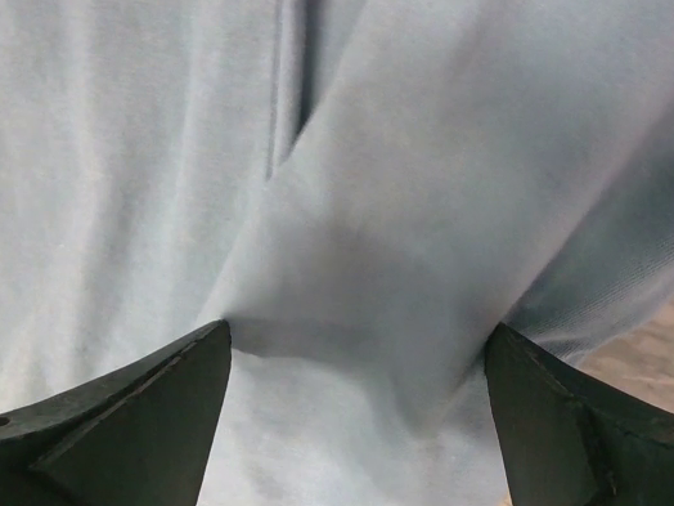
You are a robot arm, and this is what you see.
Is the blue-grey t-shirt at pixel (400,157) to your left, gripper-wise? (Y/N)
N
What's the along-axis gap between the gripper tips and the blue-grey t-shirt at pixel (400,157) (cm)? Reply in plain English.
In the pointing direction, the distance still to close between the jaws and the blue-grey t-shirt at pixel (400,157) is 2.0 cm.
